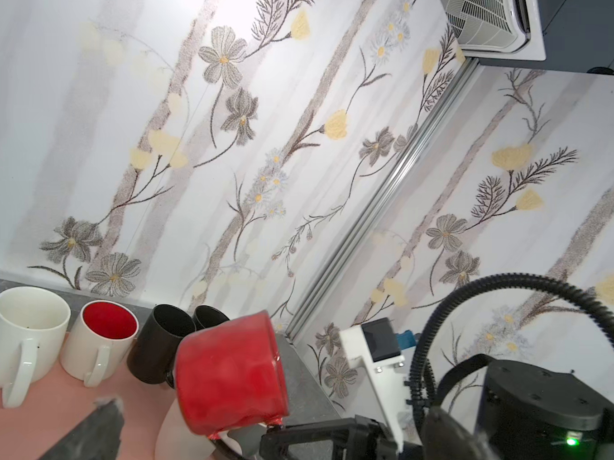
To line up with the gripper, the handle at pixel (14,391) should be shifted sideways, as seen in the image, to the right.
In the image, the sideways direction toward the red mug for the gripper is left.
